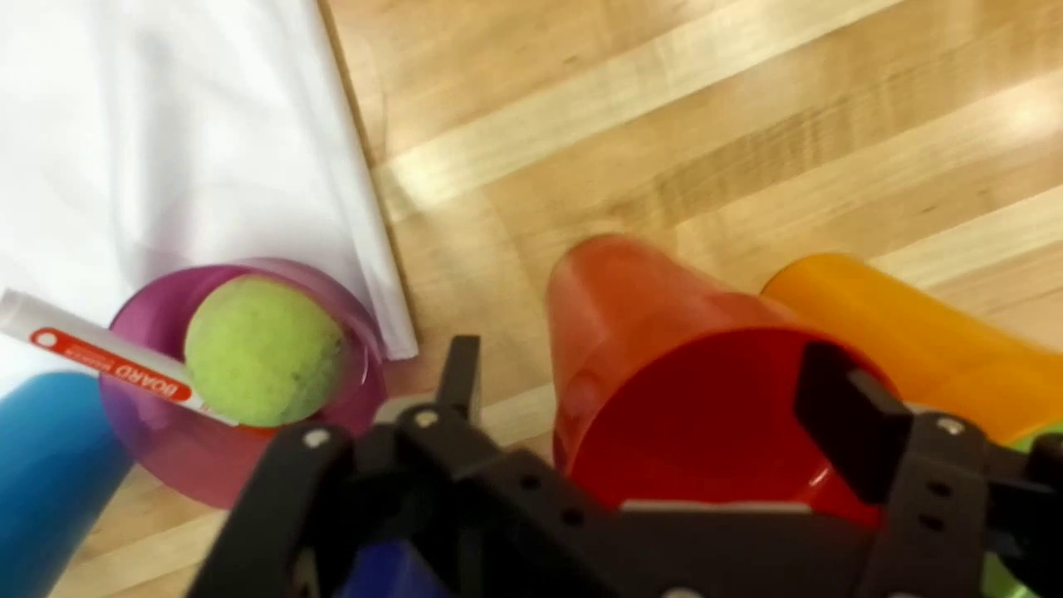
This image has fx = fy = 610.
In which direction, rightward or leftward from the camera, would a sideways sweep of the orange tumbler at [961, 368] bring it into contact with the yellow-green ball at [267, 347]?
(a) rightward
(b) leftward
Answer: b
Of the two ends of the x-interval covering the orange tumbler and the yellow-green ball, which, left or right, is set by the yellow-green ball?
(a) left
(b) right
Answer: a
